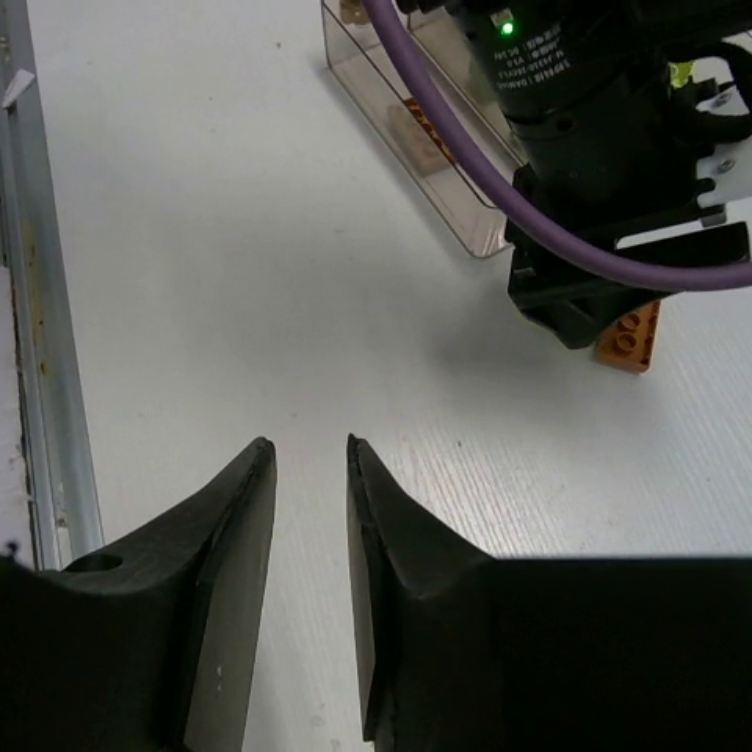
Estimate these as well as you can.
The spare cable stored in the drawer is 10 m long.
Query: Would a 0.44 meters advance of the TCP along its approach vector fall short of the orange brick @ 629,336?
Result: no
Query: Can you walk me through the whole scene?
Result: Two dark gripper jaws reach in from the bottom of the view over a mostly bare white table, with a metal rail running along the left. At the upper right, a black robotic arm with a glowing green light and a purple cable hangs over the table. A clear container with bricks inside sits behind the cable, and an orange studded brick lies beside the arm's end.
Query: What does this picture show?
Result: It shows a black gripper's two jaws over a white tabletop, with another black robot arm, a purple cable, a clear container and an orange toy brick nearby.
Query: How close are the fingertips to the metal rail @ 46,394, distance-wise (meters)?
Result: That's about 0.33 meters.
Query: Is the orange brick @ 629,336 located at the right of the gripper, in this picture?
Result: yes
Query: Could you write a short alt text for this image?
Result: Black gripper jaws and a second robot arm above a white table with a clear bin and an orange brick.
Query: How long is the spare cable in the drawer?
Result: The spare cable in the drawer is 10 m long.
